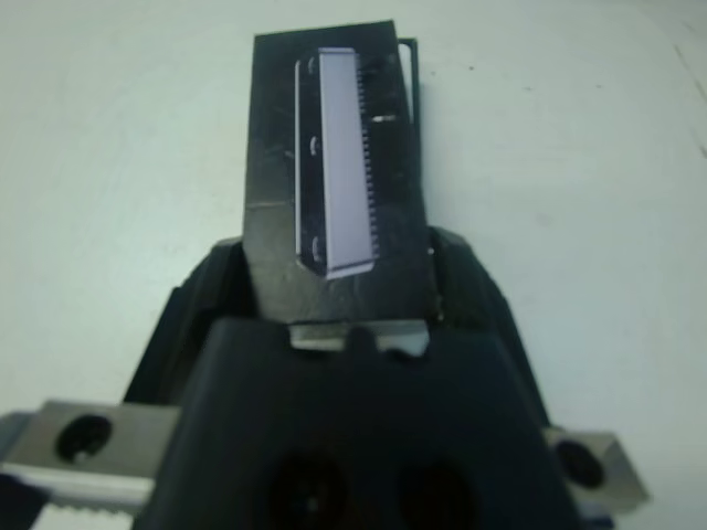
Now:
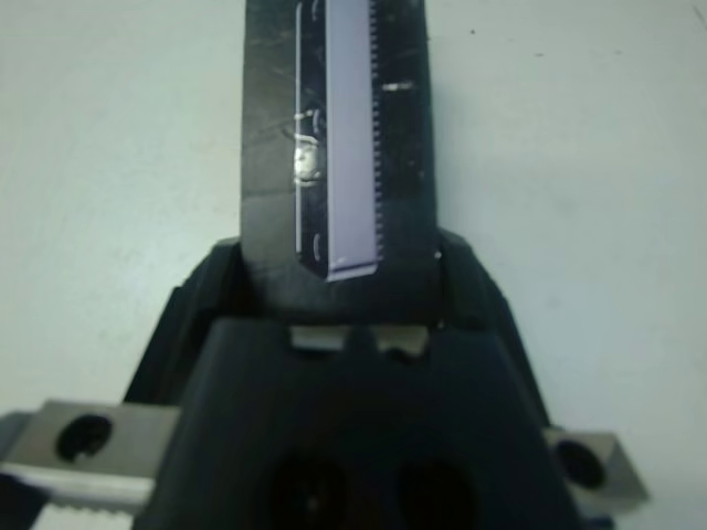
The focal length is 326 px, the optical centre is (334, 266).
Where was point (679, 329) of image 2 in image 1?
[636, 323]
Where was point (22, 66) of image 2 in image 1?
[79, 87]
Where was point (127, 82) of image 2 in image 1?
[173, 106]
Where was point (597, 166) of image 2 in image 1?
[570, 185]
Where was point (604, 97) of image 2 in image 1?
[580, 126]
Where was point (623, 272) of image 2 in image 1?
[588, 274]
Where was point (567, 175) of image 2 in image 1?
[544, 192]
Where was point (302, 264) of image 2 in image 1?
moved
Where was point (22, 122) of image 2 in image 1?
[81, 136]
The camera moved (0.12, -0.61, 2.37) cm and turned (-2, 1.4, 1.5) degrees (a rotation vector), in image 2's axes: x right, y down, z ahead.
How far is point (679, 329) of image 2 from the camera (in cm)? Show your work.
In image 1: (636, 323)
Lens distortion: too large to triangulate
Depth: about 10.1 cm
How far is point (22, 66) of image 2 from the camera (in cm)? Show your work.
In image 1: (79, 87)
Lens distortion: too large to triangulate
Depth: about 16.8 cm
